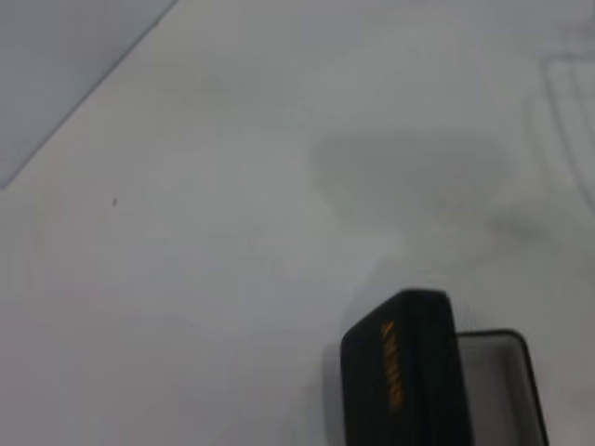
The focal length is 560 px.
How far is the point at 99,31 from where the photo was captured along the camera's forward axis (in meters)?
0.34

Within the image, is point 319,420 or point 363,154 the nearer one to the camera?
point 319,420

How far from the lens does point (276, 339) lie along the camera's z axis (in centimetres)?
28.2

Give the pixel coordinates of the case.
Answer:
[405, 371]

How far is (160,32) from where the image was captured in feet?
1.25

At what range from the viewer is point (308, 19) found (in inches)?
14.99

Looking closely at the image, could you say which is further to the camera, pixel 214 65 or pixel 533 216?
pixel 214 65

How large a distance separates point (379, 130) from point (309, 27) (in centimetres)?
9.6

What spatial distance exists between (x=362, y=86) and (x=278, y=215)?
103 mm

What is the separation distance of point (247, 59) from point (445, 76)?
0.12 m

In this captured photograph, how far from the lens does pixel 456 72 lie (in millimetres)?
351

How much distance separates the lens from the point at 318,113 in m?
0.34

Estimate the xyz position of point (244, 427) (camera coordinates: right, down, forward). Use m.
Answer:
(-0.022, 0.094, 0.266)

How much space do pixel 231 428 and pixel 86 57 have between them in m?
0.23

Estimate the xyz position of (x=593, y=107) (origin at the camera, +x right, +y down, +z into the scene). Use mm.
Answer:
(176, -69, 334)

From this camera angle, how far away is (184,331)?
28.5 centimetres

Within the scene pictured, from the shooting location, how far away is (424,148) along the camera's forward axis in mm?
326
